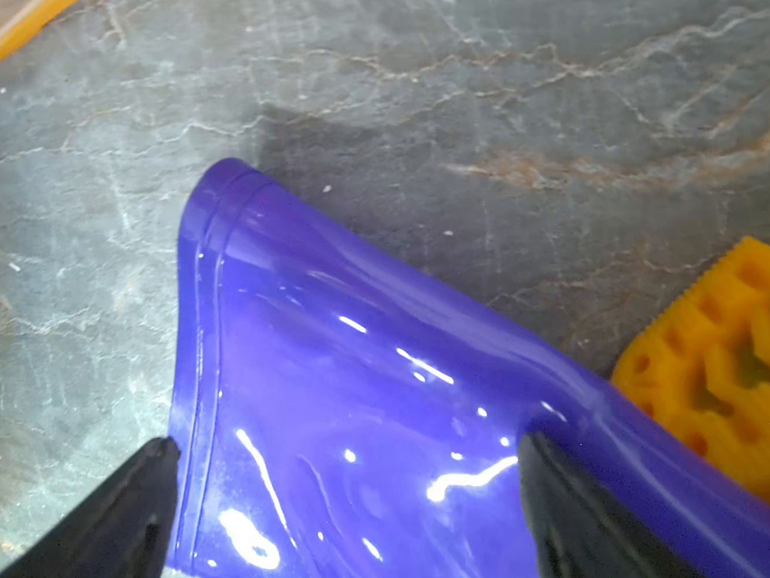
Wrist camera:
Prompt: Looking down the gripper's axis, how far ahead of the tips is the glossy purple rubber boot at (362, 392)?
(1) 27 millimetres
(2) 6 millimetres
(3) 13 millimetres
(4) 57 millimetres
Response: 1

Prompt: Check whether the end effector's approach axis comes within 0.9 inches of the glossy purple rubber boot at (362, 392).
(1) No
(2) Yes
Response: 2

